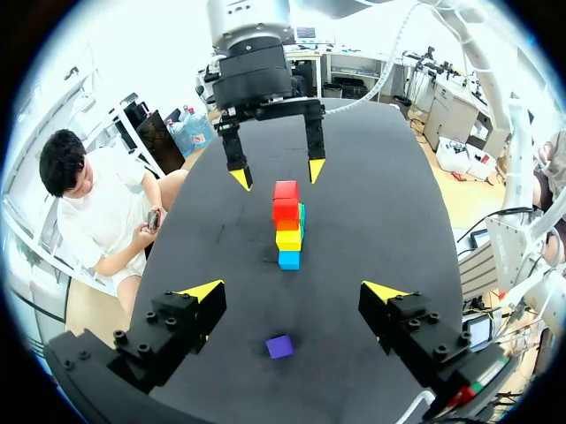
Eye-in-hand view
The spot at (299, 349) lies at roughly 23.0cm from the camera.
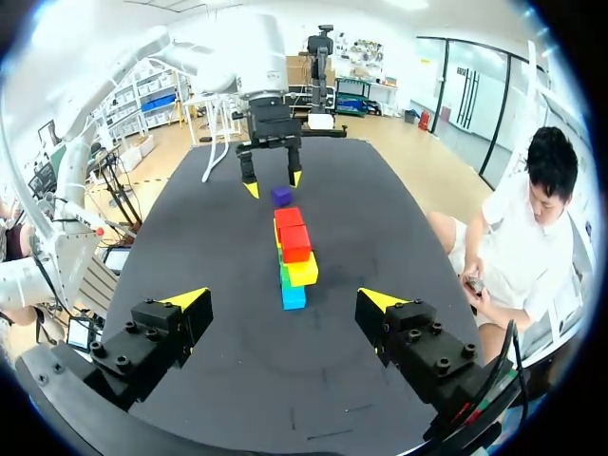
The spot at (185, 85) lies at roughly 296.4cm from the camera.
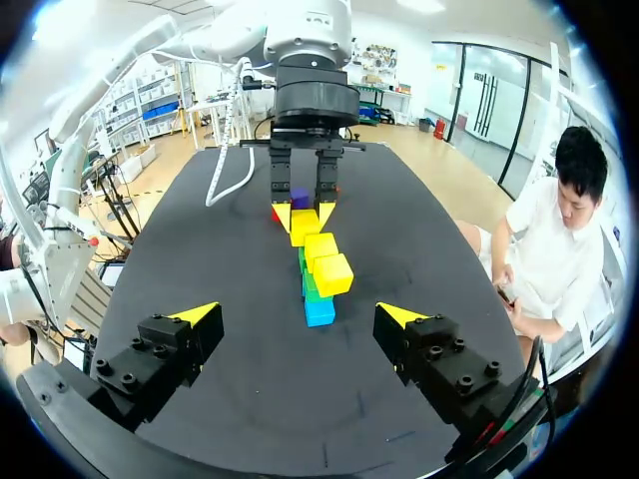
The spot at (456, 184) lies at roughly 210.9cm from the camera.
